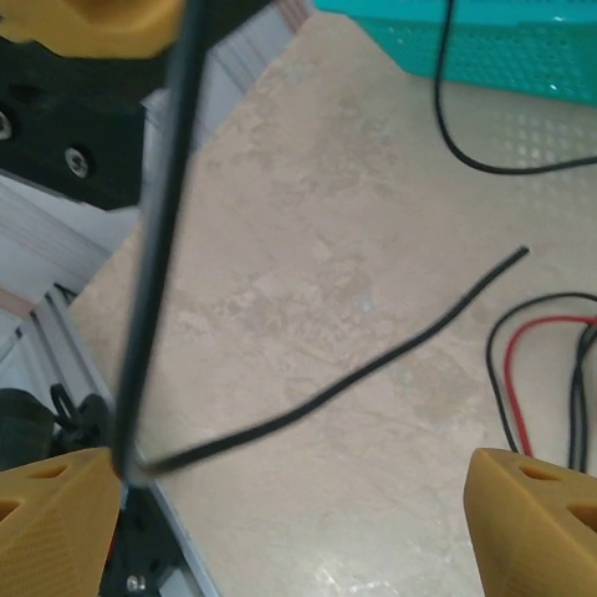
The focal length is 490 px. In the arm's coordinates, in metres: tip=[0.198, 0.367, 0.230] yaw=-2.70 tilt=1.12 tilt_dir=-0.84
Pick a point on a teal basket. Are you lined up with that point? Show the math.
Teal basket: pixel (571, 50)
Where the gripper would land if lowered straight down: (509, 560)
Error right in the image ≈ 0.107 m
Error up in the image ≈ 0.249 m
Image right, in the arm's axes = (cos(yaw), sin(yaw)) = (cos(-2.70), sin(-2.70)) = (-0.904, -0.427)
Image up, in the arm's axes = (-sin(yaw), cos(yaw)) = (0.427, -0.904)
Move = error right × image right + error up × image up = 0.107 × (-0.904, -0.427) + 0.249 × (0.427, -0.904) = (0.010, -0.271) m
Target = tip + move = (0.198, 0.367) + (0.010, -0.271) = (0.208, 0.096) m
Length of the move = √(0.010² + (-0.271)²) = 0.271 m
Lined up (within 0.02 m)? 0.271 ≥ 0.02, so no
